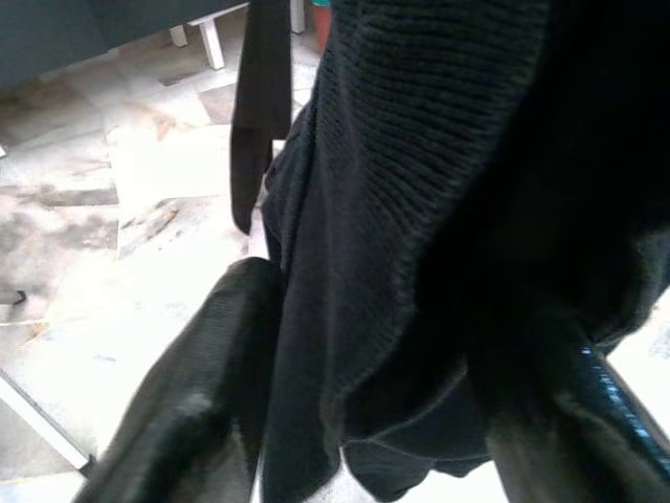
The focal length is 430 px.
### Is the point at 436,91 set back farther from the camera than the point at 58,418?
no

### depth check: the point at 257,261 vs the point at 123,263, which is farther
the point at 123,263

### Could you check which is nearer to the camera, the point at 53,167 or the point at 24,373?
the point at 24,373

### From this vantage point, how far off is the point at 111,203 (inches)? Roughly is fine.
42 in

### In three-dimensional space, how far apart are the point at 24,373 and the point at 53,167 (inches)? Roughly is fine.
24 in

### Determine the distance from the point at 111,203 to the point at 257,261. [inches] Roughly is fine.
45 in

